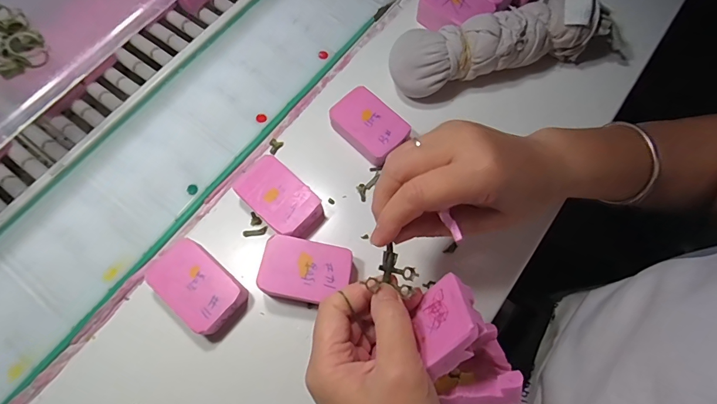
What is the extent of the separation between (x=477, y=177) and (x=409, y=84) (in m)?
0.180

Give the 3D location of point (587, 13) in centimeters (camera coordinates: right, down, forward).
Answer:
(21.2, -17.4, 35.5)

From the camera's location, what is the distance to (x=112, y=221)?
339 mm

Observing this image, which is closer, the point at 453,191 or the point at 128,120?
the point at 453,191

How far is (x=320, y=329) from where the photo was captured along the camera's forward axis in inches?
8.97

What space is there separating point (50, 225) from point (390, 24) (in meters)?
0.388

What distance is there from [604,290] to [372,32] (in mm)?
339

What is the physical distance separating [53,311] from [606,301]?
0.443 meters

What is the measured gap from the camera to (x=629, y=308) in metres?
0.264

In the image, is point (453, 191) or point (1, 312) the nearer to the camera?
point (453, 191)

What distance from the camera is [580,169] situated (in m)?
0.254

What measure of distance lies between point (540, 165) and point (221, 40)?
0.340m

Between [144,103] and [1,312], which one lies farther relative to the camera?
[144,103]

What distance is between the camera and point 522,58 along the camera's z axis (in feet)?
1.215

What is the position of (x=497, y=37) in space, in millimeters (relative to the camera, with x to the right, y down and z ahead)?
(126, -149, 350)

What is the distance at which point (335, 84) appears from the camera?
1.301 ft

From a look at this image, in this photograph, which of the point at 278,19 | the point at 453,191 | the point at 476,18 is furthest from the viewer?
the point at 278,19

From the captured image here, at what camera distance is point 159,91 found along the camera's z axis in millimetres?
391

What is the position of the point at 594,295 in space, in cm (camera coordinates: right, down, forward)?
(20.2, 8.0, 32.9)

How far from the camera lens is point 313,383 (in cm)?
21.1

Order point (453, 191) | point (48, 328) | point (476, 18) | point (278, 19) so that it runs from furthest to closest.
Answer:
point (278, 19) > point (476, 18) > point (48, 328) > point (453, 191)

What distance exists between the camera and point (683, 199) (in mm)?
313

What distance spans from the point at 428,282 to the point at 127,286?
10.03 inches
